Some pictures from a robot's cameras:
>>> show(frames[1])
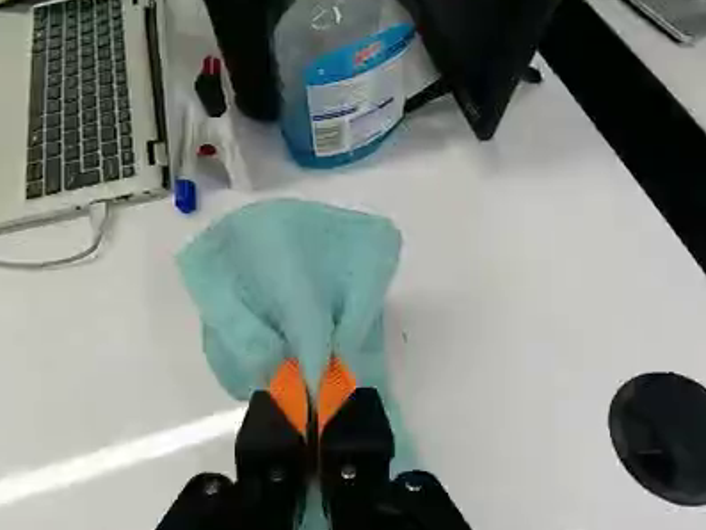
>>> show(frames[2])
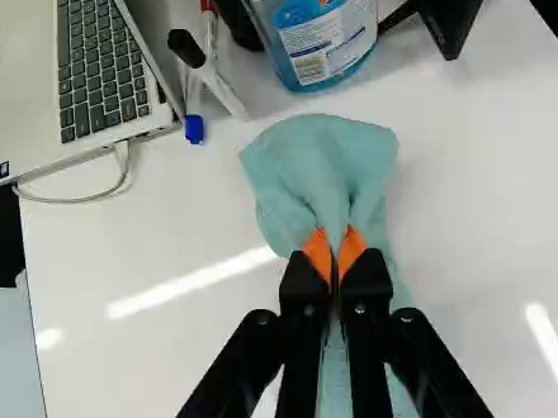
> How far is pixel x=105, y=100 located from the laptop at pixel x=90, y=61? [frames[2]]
6.1 cm
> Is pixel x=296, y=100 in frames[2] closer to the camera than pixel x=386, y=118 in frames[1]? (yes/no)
yes
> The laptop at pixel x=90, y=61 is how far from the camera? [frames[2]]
37.6 cm
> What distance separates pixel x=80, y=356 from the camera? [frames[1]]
31.0 cm
